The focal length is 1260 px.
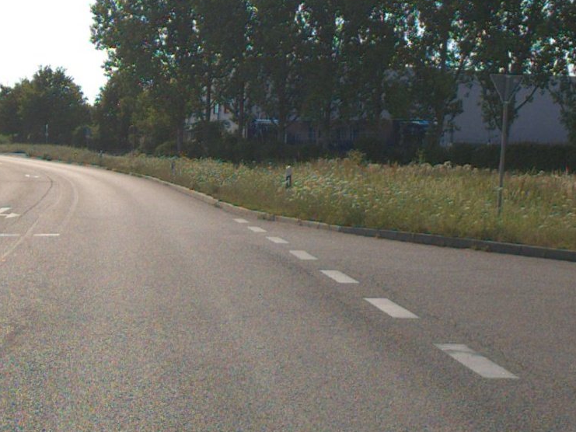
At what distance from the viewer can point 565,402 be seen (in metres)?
8.13

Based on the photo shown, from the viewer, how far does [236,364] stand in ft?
30.0

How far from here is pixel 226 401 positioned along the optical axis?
25.6 feet

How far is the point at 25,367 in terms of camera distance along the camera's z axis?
28.9ft

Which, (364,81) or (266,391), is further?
(364,81)

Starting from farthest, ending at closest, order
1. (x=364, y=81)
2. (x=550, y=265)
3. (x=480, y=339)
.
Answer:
(x=364, y=81)
(x=550, y=265)
(x=480, y=339)

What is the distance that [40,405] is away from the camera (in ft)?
24.5

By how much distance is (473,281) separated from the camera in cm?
1529

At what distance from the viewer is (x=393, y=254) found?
19.1 m

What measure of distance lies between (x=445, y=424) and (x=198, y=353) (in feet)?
9.18

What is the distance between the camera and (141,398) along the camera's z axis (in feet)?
25.8

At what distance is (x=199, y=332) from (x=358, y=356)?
1.60 m

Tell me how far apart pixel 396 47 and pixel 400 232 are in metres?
55.1

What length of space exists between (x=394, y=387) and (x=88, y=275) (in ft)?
24.9

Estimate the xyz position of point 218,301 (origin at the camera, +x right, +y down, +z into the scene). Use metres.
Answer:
(-0.71, 0.83, 12.84)

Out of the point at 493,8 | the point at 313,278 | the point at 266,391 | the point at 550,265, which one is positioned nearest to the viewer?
the point at 266,391

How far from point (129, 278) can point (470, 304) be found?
4.22 metres

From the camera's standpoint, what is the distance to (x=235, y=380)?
28.0ft

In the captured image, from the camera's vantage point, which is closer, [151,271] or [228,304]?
[228,304]

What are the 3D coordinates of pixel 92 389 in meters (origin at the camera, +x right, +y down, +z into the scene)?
(-1.26, 1.07, 8.12)

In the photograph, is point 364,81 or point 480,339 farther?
point 364,81

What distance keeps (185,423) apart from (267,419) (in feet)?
1.58

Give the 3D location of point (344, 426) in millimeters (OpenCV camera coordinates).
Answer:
(312, 1133, 7242)
